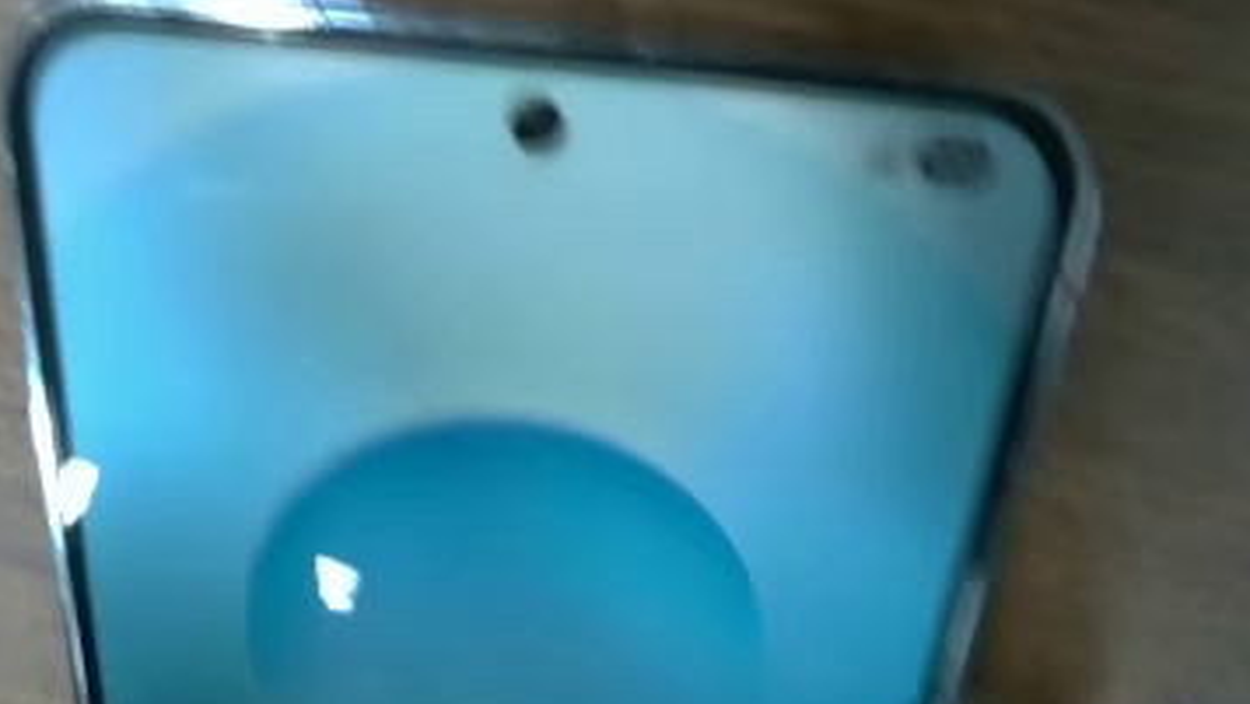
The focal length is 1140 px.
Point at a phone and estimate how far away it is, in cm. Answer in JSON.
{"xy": [547, 327], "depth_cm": 8.5}
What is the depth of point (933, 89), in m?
0.079
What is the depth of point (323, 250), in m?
0.084
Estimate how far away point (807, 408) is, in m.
0.088
